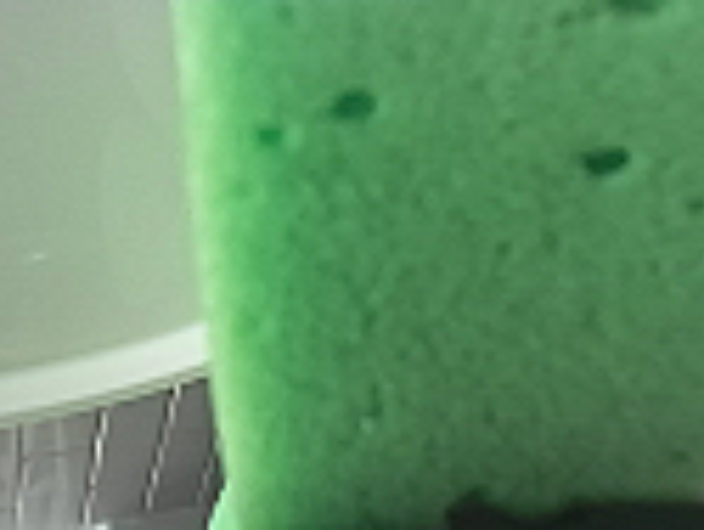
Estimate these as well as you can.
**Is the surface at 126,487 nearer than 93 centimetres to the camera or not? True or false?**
True

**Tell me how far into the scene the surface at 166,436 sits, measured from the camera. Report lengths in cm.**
Around 67 centimetres.

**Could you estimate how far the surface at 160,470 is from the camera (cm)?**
About 69 centimetres from the camera.

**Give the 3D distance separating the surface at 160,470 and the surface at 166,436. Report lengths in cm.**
I'd say 6 centimetres.

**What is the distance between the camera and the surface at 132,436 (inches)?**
It's roughly 25 inches from the lens.

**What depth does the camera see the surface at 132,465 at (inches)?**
26 inches or so.

